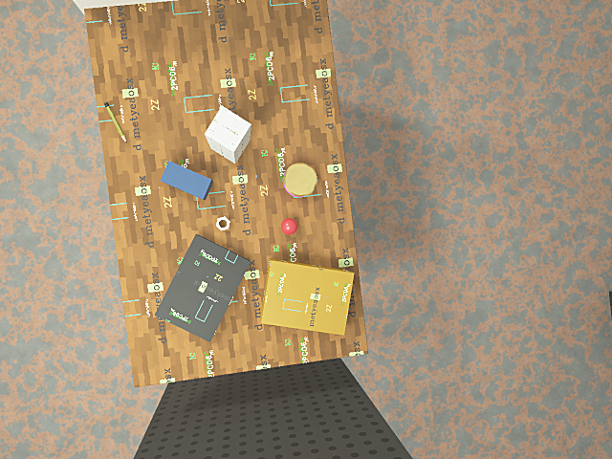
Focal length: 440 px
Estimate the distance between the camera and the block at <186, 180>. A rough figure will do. about 103 cm
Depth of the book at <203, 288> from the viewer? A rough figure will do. about 108 cm
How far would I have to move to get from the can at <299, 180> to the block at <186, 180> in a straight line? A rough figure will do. about 28 cm
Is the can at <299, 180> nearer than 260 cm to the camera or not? yes
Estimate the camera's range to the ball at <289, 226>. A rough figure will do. about 109 cm
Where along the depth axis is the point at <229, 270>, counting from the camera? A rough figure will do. about 109 cm
